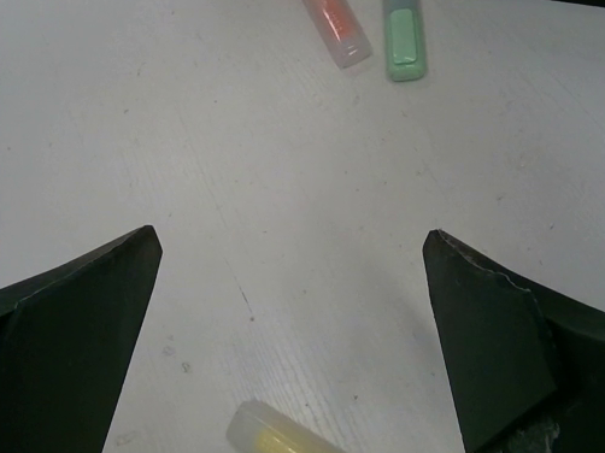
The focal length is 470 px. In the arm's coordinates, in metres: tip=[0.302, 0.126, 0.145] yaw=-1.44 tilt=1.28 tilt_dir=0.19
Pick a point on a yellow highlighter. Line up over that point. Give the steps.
Yellow highlighter: pixel (276, 446)
Going straight down, the gripper lands at: (345, 302)
Gap right in the image ≈ -0.038 m
Gap up in the image ≈ -0.074 m
Image right, in the arm's axes = (cos(yaw), sin(yaw)) = (cos(-1.44), sin(-1.44)) = (0.130, -0.991)
Image up, in the arm's axes = (-sin(yaw), cos(yaw)) = (0.991, 0.130)
Move = gap right * image right + gap up * image up = -0.038 * (0.130, -0.991) + (-0.074) * (0.991, 0.130) = (-0.078, 0.028) m
Target = tip + move = (0.302, 0.126) + (-0.078, 0.028) = (0.224, 0.154) m
Distance to move = sqrt((-0.078)^2 + 0.028^2) = 0.083 m
Lined up before the move (within 0.02 m)? 0.083 >= 0.02, so no
